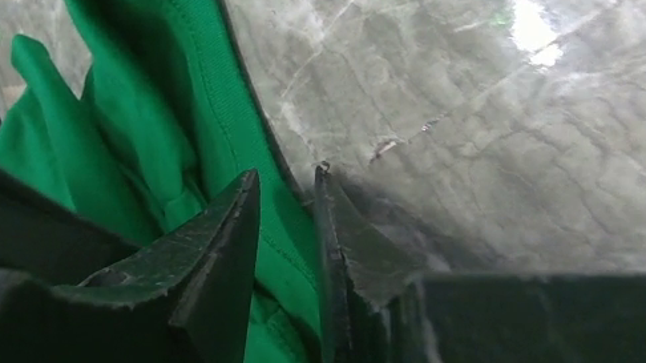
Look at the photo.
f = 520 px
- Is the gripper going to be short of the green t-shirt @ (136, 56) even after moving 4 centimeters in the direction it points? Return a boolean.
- true
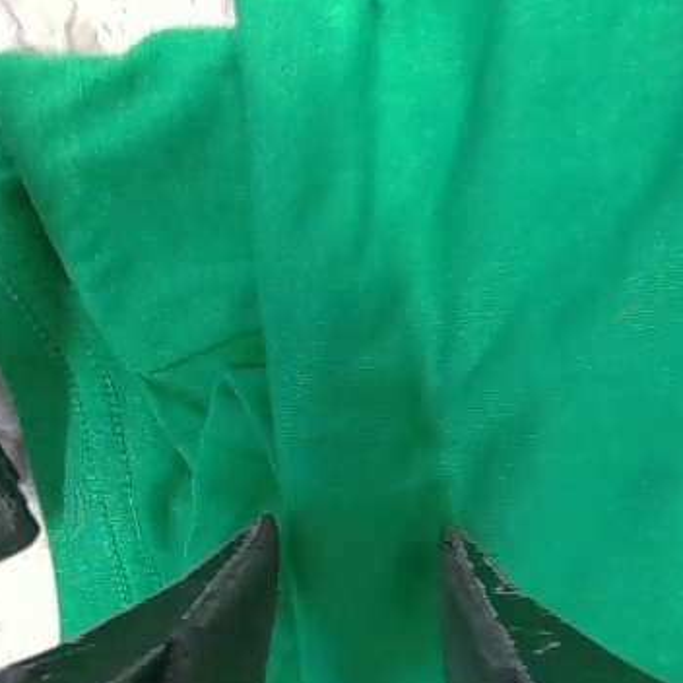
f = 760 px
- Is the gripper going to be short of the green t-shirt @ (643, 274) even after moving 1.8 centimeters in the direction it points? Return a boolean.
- true
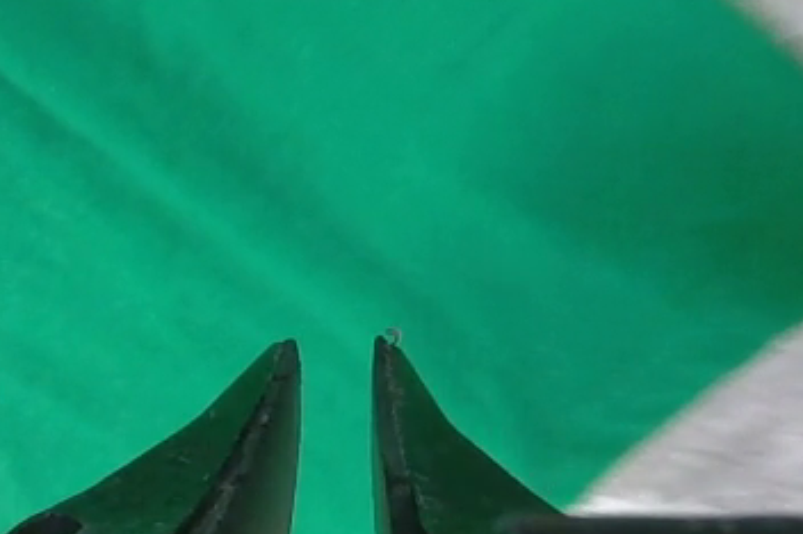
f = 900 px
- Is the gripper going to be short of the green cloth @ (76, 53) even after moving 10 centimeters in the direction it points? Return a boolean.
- false
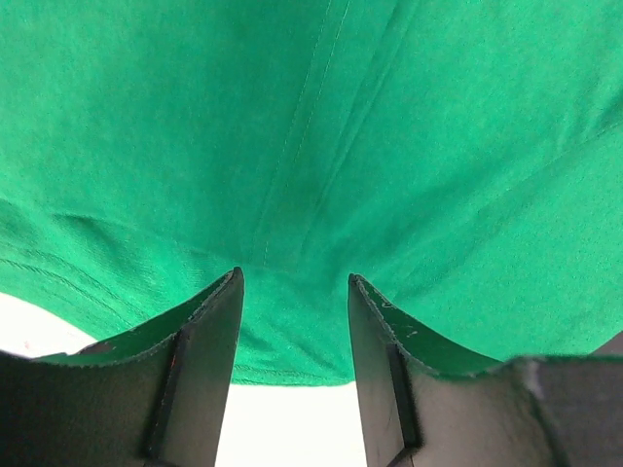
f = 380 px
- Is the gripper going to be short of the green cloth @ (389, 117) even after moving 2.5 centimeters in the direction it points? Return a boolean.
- true
